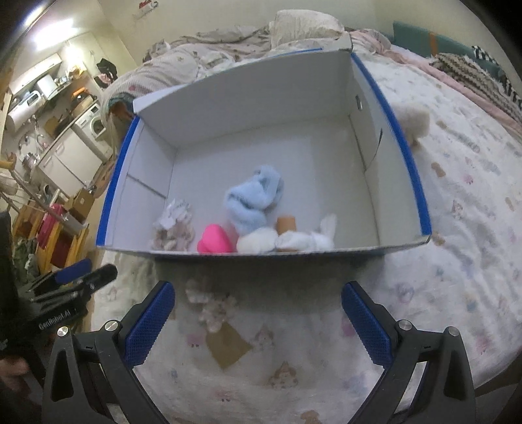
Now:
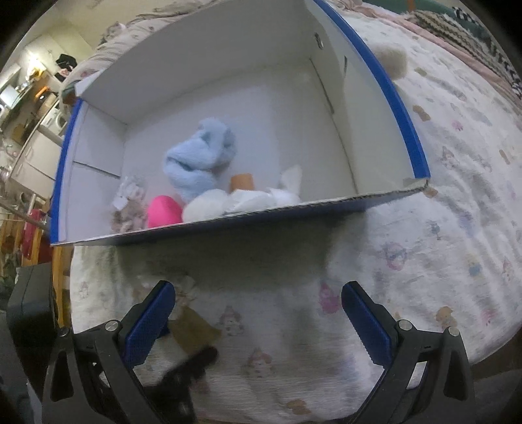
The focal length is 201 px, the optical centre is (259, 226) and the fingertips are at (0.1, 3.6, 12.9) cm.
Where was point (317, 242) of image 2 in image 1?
[343, 278]
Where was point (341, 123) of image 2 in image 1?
[371, 181]
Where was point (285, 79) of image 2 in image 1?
[327, 134]
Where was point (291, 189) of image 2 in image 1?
[328, 233]
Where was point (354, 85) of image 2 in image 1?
[385, 154]
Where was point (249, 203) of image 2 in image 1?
[295, 243]
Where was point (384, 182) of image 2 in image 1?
[399, 236]
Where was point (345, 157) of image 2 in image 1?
[371, 210]
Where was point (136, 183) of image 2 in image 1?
[186, 207]
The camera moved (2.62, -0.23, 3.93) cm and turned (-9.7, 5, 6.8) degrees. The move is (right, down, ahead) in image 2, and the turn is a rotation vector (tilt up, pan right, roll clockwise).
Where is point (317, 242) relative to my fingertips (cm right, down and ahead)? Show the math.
Match in image 1: (343, 278)
Lens distortion: small
With the camera's turn undone = (343, 278) rotated by (9.7, -5, -6.8) degrees = (325, 233)
Parallax in y = 233 − 242 = -9 px, too small to triangulate
Estimated depth ≈ 17.7 cm
Right of the camera = (x − centre x) × depth ÷ focal length = (317 − 259) × 17.7 ÷ 201 = 5.1 cm
Down from the camera = (y − centre y) × depth ÷ focal length = (242 − 226) × 17.7 ÷ 201 = 1.4 cm
Offset = (right, down, depth) − fingertips = (5.1, 1.4, 17.7) − (0.1, 3.6, 12.9) = (5.0, -2.2, 4.8) cm
Is that point where the fingertips would close? no
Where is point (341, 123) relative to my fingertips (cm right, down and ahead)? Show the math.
Match in image 1: (371, 181)
Lens distortion: too large to triangulate
Estimated depth ≈ 17.3 cm
Right of the camera ≈ 8.2 cm
Down from the camera ≈ -10.4 cm
Offset = (right, down, depth) − fingertips = (8.2, -10.4, 17.3) − (0.1, 3.6, 12.9) = (8.1, -14.0, 4.4) cm
Is that point where the fingertips would close? no
